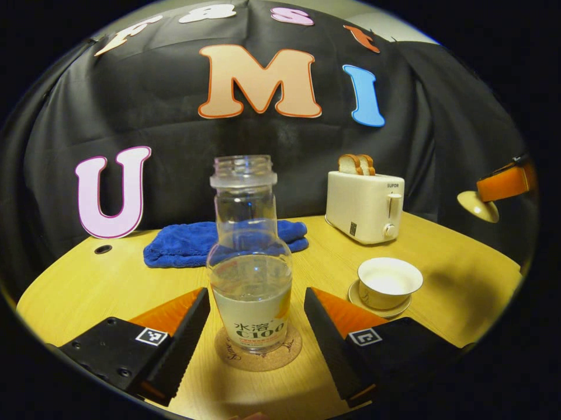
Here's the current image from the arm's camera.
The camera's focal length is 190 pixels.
Input: I'd like the distance from the camera to pixel (408, 161).
Output: 615 millimetres
Input: How far back from the lens is pixel (278, 98)?
Output: 430 millimetres
Input: Which of these is closer to the viewer: pixel (352, 125) or pixel (225, 118)?
Output: pixel (225, 118)
Input: I'm wondering how far pixel (124, 210) is from pixel (321, 130).
Output: 622 millimetres
Input: Depth estimate for pixel (124, 210), please.
Output: 377 millimetres
Input: Give me the range from the camera to pixel (321, 130).
Output: 505 millimetres
Input: 1000 millimetres — is pixel (176, 205) closer than that to the camera?
Output: yes
